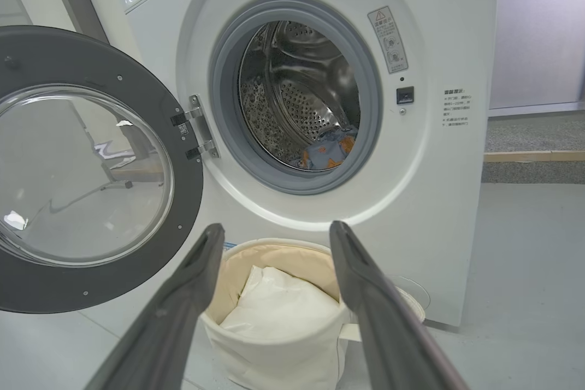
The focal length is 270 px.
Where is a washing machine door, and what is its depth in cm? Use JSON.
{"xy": [185, 215], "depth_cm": 59.1}
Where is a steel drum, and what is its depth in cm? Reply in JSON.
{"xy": [300, 89], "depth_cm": 82.4}
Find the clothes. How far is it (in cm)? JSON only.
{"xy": [330, 153], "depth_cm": 64.8}
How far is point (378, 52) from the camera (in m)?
0.36
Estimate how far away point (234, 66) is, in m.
0.54
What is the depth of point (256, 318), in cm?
58.8
